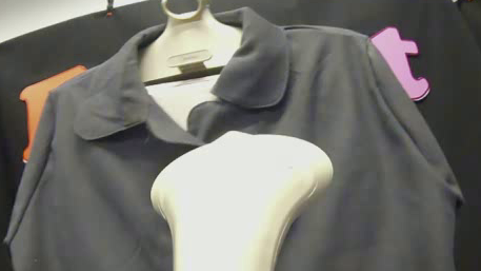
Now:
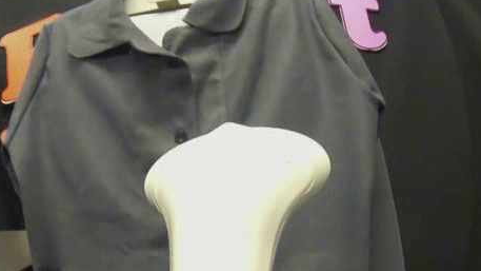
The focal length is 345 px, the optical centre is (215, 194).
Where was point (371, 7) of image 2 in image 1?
[410, 51]
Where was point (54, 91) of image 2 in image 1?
[60, 180]
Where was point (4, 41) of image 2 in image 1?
[25, 94]
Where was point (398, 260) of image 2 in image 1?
out of view
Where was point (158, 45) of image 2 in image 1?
[181, 128]
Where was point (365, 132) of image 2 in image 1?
[440, 239]
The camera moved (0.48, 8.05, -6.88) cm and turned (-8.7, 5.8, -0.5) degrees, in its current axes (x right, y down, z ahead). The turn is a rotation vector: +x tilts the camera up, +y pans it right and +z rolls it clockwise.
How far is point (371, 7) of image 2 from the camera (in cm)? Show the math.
In image 1: (410, 51)
Lens distortion: too large to triangulate
Depth ≈ 98.4 cm
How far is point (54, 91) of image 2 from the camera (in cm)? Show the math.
In image 1: (60, 180)
Lens distortion: too large to triangulate
Depth ≈ 39.0 cm
